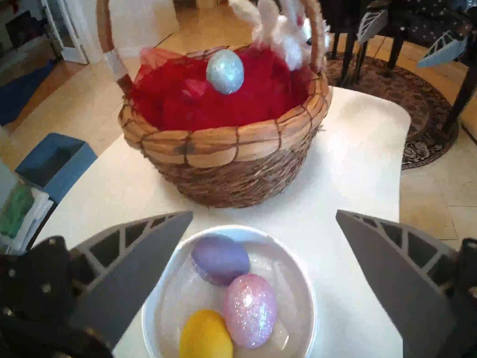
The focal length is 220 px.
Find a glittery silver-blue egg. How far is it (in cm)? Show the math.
Pixel: (225, 71)
Opposite edges: (211, 56), (240, 87)
Size in pixels = √((240 − 211)² + (87 − 56)²) = 42 px
Physical size ≈ 4.4 cm
Depth = focal length × physical size ÷ size in pixels = 220 × 4.4 ÷ 42 = 23.0 cm
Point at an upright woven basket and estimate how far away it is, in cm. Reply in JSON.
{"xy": [224, 147], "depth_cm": 17.9}
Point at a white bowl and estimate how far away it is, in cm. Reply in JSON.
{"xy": [304, 291], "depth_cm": 17.2}
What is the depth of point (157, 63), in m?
0.245
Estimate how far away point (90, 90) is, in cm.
213.6
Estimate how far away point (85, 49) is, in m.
2.562
